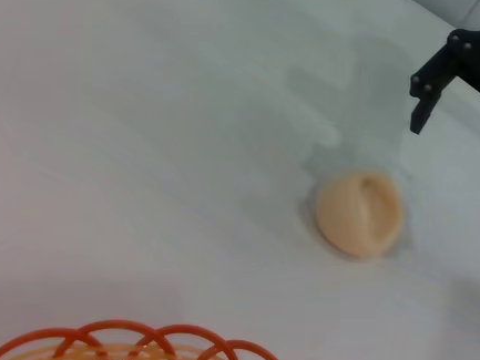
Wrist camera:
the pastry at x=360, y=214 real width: 0.06 meters
